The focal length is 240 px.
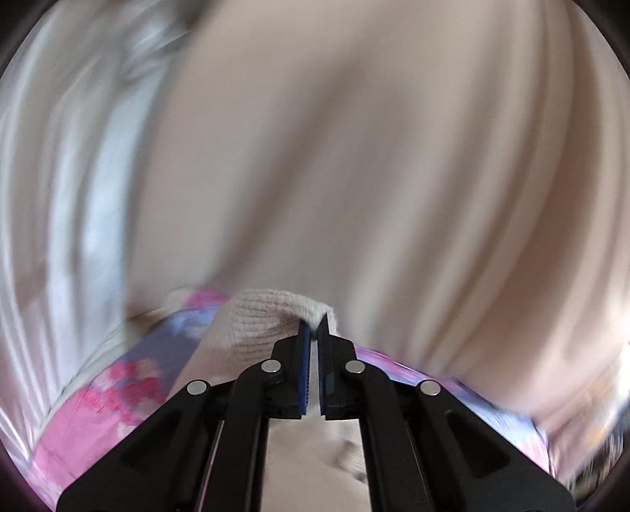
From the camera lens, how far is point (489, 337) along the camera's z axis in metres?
0.325

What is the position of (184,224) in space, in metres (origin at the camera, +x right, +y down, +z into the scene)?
(-0.169, -0.045, 0.284)

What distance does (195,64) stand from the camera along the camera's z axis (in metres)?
0.177

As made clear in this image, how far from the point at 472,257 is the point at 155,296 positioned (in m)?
0.465

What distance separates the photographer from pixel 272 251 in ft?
1.118

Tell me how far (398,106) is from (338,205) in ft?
0.440

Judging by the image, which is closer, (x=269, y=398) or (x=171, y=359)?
(x=269, y=398)

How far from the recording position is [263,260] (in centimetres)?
35.2

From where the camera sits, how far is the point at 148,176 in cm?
21.9

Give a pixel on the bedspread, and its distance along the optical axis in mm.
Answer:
[130, 378], 228 mm

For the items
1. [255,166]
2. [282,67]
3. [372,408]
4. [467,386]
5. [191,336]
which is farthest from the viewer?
[467,386]

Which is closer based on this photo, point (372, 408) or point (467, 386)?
point (372, 408)

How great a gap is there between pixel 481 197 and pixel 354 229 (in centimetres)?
16.6

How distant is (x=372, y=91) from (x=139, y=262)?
354mm

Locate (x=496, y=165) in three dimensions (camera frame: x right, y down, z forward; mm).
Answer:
(208, -107, 206)

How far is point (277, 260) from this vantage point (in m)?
0.352

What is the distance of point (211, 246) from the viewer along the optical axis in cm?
32.6

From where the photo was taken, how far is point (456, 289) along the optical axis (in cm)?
30.7
